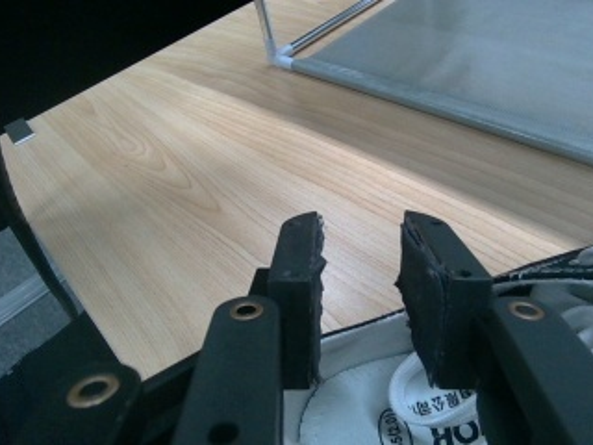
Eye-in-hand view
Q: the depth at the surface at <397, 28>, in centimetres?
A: approx. 39cm
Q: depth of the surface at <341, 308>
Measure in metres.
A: approx. 0.21m
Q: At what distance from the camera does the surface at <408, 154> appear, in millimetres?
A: approx. 271mm
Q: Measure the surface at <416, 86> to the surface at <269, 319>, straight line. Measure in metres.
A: approx. 0.30m
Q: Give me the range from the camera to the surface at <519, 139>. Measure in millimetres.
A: approx. 252mm
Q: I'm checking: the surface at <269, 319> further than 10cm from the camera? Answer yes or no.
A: no
